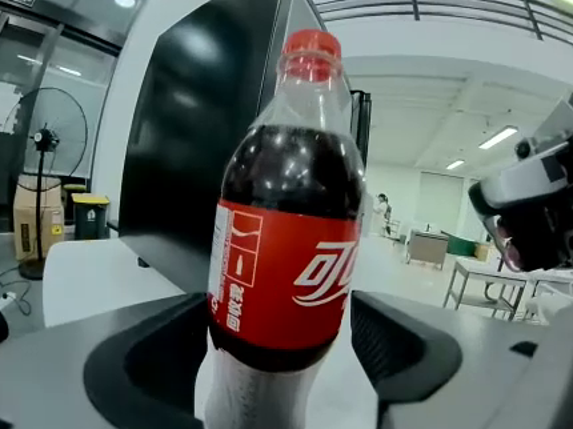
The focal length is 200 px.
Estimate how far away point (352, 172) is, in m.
0.085
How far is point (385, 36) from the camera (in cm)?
167.7
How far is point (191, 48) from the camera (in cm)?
26.4
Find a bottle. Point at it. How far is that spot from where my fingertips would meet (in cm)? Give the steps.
Where the fingertips would meet: at (294, 286), depth ~ 11.0 cm
Bottle: at (287, 216), depth ~ 7.3 cm
Forward = object depth - fingertip depth = 7.3 - 11.0 = -3.7 cm
Right of the fingertips ~ -0.6 cm
Down from the fingertips ~ -4.5 cm
Total distance = sqrt(forward**2 + right**2 + down**2) = sqrt((-3.7)**2 + (-0.6)**2 + (-4.5)**2) = 5.9 cm
